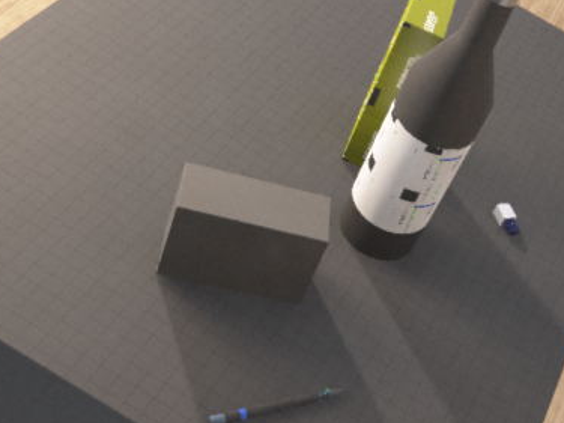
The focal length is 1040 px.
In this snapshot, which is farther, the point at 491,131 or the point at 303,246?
the point at 491,131

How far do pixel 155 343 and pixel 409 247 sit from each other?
25.8 centimetres

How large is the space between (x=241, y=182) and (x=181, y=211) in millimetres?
59

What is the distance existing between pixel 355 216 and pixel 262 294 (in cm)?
11.7

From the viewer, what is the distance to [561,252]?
1032 millimetres

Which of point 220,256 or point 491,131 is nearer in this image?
point 220,256

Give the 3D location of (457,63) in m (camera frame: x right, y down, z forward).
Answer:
(0.138, -0.116, 0.808)

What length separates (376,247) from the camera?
0.95m

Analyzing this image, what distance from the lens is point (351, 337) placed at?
890 mm

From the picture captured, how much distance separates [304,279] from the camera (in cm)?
87.2

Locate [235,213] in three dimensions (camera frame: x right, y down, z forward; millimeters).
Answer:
(-36, 1, 830)

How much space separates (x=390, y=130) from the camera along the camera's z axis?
872 mm

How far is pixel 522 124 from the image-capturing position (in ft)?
3.78

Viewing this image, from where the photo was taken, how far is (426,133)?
84.2 centimetres

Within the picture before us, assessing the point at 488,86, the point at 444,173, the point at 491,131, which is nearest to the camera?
the point at 488,86

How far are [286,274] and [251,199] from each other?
72 millimetres

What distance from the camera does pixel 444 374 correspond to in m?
0.89

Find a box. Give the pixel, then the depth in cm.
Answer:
[244, 234], 83.6 cm

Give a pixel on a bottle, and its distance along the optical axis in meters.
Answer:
(430, 127), 0.836 meters
